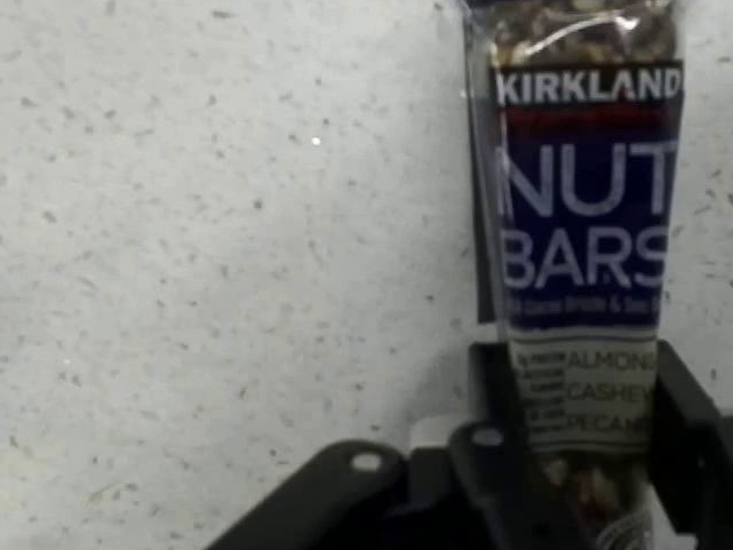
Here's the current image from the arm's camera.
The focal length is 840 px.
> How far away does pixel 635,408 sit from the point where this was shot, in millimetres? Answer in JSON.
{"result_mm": 144}
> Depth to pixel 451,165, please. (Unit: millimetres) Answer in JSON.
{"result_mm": 175}
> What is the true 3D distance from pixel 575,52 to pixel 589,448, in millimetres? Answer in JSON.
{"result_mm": 69}
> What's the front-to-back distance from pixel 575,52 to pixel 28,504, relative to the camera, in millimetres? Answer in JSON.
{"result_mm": 84}
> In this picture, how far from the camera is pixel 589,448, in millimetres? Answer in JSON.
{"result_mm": 147}
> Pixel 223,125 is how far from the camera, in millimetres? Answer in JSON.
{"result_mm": 176}
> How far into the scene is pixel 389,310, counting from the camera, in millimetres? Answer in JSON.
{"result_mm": 186}
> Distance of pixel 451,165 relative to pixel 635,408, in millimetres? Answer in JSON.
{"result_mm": 63}
